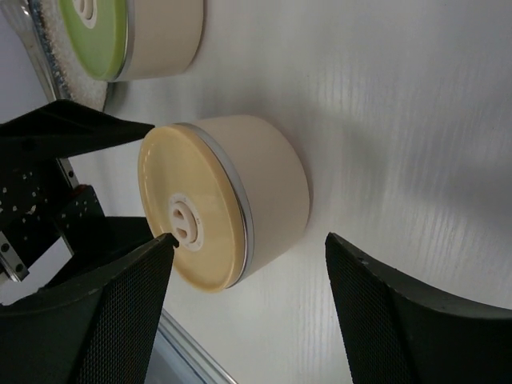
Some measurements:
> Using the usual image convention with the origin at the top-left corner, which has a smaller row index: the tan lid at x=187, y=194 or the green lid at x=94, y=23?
the green lid
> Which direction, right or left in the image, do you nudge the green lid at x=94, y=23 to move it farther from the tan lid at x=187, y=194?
left
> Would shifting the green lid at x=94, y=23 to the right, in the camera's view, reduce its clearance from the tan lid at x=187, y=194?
yes
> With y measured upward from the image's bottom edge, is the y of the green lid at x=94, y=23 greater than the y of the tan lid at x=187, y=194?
yes
